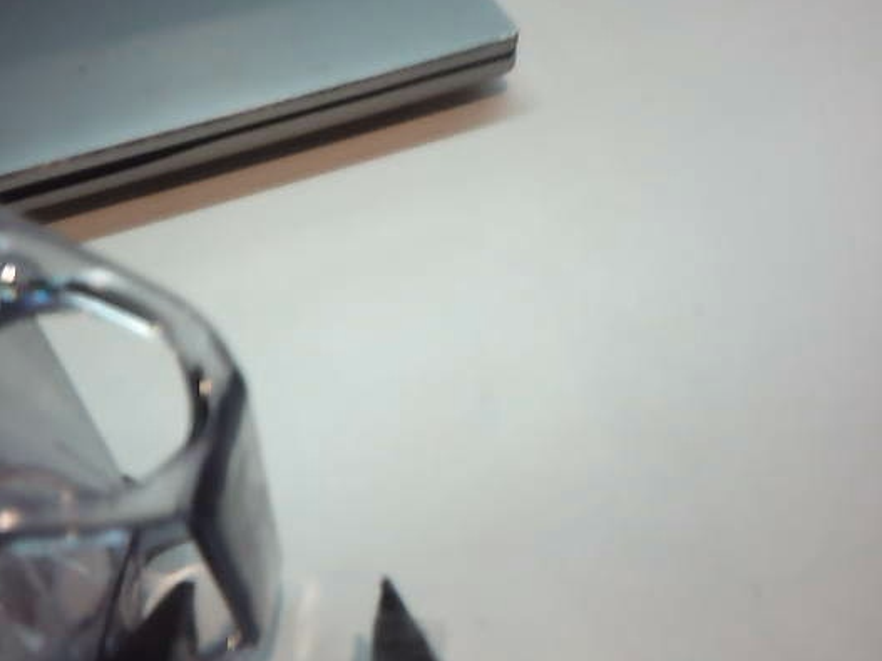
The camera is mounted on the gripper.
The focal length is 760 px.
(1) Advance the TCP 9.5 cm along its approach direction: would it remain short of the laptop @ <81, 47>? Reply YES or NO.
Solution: YES
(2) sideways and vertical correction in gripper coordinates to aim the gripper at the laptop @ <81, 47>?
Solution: In the gripper frame, pointing the fingers straight at the laptop @ <81, 47> calls for a shift of 7.3 cm to the left and 3.8 cm up.
